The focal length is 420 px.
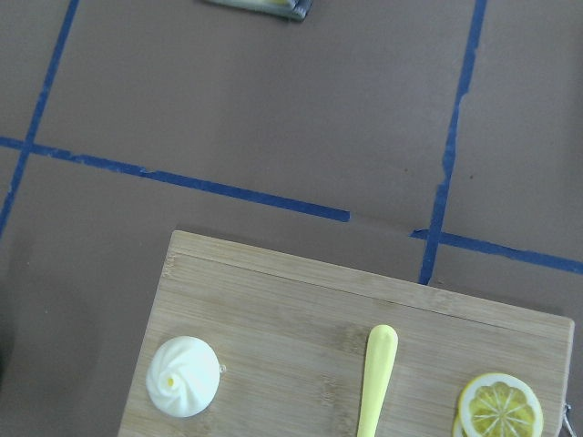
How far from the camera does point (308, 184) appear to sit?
0.377m

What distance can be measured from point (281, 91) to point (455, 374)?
282mm

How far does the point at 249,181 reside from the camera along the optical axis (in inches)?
15.10

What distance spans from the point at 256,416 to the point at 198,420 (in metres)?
0.048

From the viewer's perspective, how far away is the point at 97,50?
42.4cm

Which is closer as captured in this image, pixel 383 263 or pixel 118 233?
pixel 383 263

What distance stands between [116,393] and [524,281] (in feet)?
1.174

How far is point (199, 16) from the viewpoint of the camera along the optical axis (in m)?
0.416

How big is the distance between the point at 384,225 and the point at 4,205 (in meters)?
0.364

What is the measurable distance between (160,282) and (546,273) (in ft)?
1.052

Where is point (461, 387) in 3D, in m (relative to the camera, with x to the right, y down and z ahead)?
(0.128, 0.129, 0.319)

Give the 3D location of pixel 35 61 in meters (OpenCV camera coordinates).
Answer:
(-0.263, -0.160, 0.430)

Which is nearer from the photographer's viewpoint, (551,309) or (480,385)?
(480,385)

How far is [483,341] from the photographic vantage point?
323 mm

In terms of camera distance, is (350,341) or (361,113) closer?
(350,341)

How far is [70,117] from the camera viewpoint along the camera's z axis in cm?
41.5

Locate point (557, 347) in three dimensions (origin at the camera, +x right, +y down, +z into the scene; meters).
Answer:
(0.201, 0.099, 0.317)

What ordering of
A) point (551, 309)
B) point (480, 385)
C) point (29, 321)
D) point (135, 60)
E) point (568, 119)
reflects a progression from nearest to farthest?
1. point (480, 385)
2. point (551, 309)
3. point (568, 119)
4. point (29, 321)
5. point (135, 60)

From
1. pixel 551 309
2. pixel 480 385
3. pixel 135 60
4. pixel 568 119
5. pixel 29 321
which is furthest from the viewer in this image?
pixel 135 60

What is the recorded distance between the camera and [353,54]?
0.391 m

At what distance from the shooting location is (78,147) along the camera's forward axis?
1.343 ft

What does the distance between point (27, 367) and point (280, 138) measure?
12.17 inches

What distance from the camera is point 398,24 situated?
39.0cm
